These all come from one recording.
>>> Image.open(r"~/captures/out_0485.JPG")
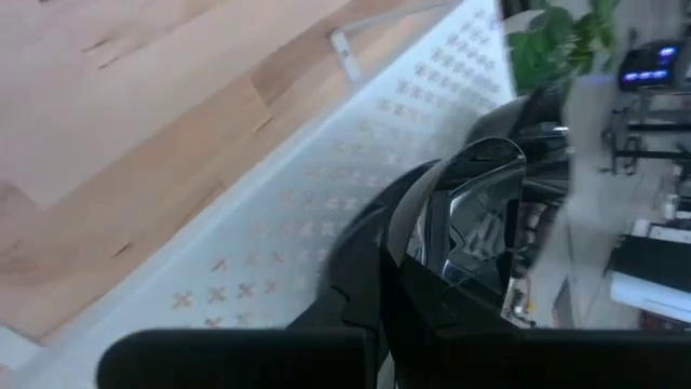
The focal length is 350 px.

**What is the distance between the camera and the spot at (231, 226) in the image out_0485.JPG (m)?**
0.121 meters.

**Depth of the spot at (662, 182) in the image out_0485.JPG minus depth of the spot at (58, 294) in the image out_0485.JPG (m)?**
4.038 meters.

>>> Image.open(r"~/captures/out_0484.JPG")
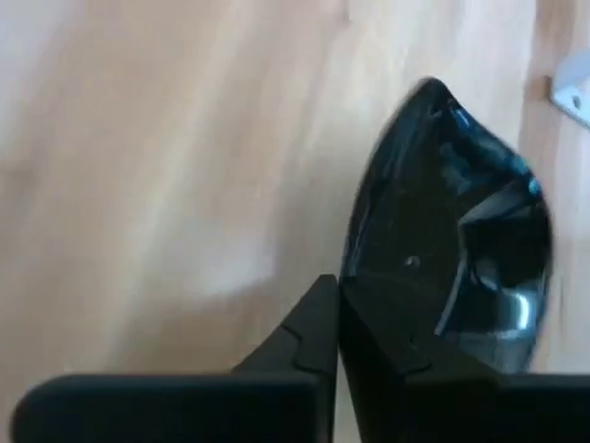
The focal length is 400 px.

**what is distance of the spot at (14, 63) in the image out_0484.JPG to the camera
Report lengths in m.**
0.105 meters.

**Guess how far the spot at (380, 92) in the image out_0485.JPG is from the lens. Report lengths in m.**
0.159 meters.

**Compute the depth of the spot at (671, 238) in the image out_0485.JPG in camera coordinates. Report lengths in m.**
4.189 meters.

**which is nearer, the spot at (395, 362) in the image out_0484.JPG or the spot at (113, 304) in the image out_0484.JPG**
The spot at (395, 362) in the image out_0484.JPG.

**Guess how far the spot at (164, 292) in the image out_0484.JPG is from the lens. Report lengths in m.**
0.111 meters.

